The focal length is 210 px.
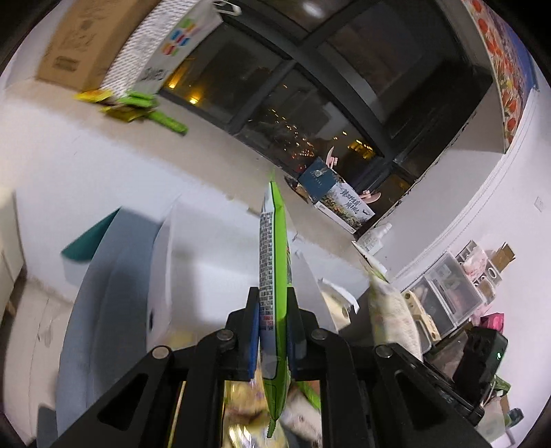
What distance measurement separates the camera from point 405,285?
2.639ft

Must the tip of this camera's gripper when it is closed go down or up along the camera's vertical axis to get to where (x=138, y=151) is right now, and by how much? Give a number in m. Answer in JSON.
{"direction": "up", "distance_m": 0.190}

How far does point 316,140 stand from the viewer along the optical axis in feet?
3.015

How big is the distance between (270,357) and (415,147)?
130.5cm

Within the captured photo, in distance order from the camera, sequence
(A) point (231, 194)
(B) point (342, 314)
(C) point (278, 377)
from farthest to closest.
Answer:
(B) point (342, 314) > (A) point (231, 194) > (C) point (278, 377)

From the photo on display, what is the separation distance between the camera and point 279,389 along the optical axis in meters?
0.085

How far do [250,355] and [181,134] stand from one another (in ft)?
1.802

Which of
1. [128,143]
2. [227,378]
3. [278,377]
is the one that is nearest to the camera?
[227,378]

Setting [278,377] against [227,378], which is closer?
[227,378]

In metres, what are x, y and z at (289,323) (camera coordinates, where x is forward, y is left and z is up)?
(0.092, -0.008, -0.039)

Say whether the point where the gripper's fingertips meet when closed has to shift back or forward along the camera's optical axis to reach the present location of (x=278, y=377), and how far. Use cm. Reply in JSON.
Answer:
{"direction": "back", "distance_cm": 4.3}

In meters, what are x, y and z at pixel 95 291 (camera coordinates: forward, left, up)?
(0.217, 0.252, -0.075)

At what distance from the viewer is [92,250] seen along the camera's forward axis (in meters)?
0.339

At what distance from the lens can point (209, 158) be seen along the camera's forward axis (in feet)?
1.564

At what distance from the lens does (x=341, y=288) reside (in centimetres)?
45.9

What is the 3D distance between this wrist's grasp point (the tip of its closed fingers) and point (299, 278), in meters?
0.324

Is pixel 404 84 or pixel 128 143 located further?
pixel 404 84

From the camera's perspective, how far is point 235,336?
7.8cm

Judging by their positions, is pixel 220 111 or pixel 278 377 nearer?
pixel 278 377

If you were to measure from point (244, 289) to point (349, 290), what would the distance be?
474 mm

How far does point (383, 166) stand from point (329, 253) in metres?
0.774

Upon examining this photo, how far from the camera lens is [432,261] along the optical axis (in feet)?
2.478

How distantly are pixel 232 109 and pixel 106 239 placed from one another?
0.735 metres

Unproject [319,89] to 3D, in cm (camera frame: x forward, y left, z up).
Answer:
(74.9, -21.1, 66.1)

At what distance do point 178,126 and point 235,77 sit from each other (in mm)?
444

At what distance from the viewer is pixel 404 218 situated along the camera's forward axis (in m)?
0.832

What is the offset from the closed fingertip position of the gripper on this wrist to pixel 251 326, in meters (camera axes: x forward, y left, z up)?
(-0.044, 0.009, -0.003)
